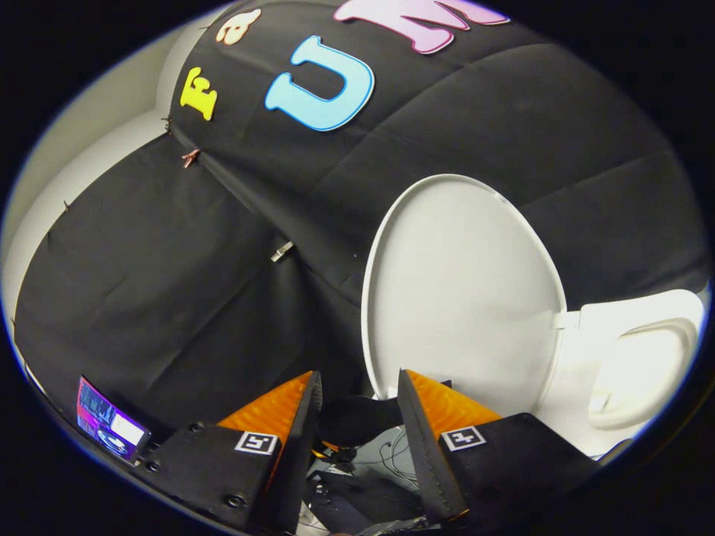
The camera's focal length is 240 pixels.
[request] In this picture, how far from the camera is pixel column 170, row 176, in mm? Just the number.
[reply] 868
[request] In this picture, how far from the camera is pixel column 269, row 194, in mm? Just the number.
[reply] 907
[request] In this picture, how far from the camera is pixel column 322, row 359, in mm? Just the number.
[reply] 990
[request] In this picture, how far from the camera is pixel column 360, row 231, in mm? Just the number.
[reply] 878
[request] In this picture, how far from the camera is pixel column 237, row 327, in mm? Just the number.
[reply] 836
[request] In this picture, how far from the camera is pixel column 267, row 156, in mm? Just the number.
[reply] 782
